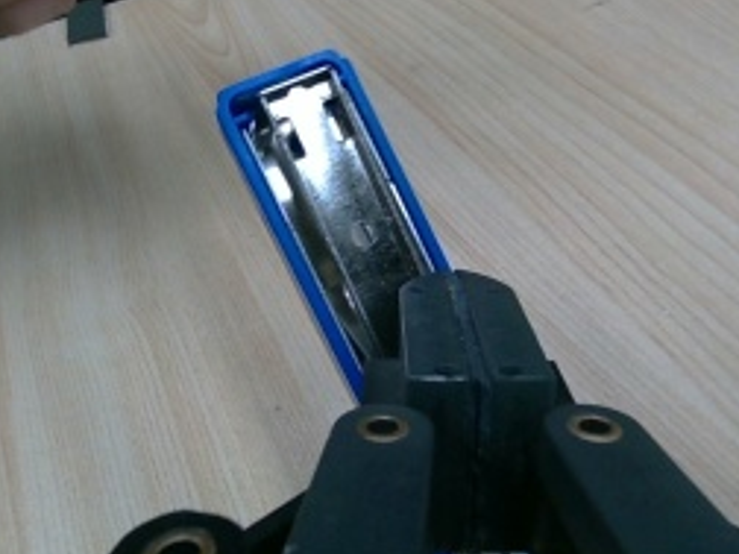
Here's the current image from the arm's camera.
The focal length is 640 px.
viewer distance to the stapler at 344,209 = 105 mm.
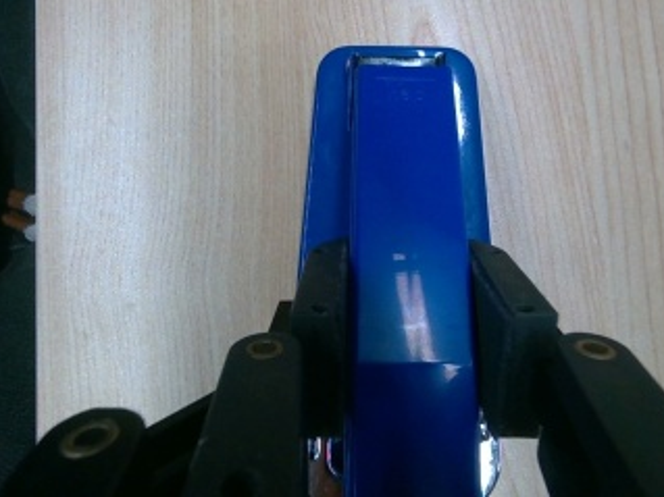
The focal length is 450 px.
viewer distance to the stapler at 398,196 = 92 mm.
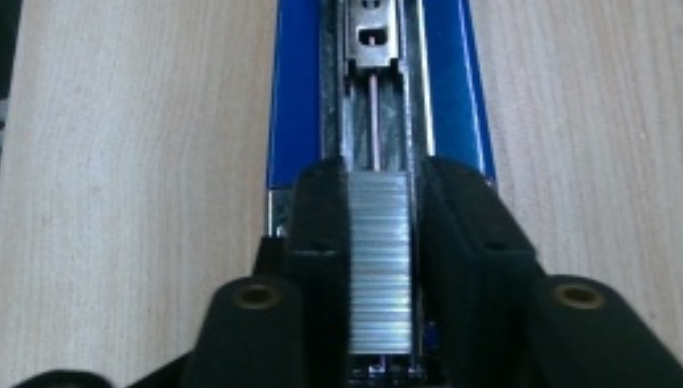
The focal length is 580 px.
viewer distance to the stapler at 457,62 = 143 mm.
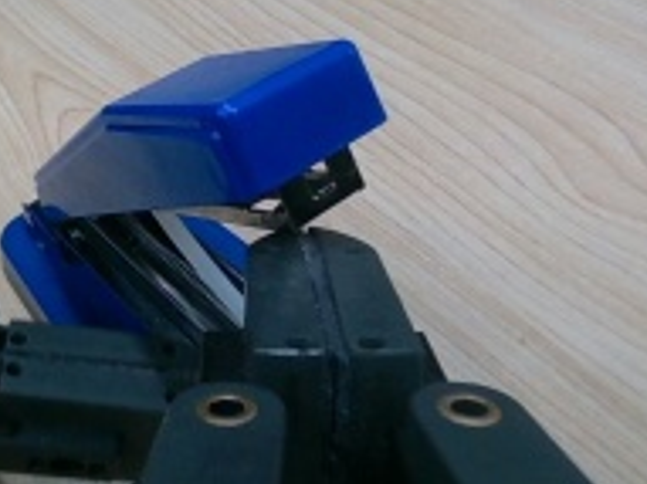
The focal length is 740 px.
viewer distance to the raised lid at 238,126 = 75 mm.
